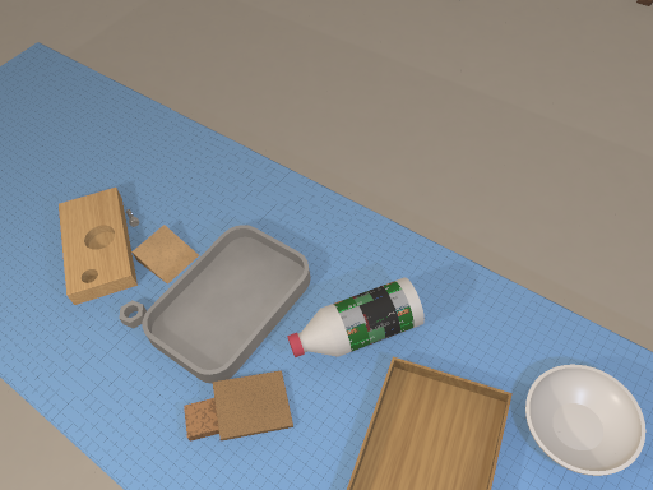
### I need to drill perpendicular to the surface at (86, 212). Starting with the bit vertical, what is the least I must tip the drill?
Around 0°.

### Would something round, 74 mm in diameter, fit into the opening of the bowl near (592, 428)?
Yep.

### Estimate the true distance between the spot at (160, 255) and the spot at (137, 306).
Around 92 mm.

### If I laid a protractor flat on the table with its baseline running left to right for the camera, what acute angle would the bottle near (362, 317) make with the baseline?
Around 21°.

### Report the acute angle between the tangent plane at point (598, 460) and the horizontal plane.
Around 34°.

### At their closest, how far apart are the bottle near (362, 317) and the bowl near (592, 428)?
Around 151 mm.

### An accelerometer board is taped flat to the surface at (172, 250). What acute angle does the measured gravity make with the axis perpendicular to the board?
Around 18°.

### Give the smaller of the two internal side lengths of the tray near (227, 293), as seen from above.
Around 140 mm.

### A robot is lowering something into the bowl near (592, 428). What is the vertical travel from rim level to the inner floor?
Around 31 mm.

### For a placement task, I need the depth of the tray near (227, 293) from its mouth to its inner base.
Around 21 mm.

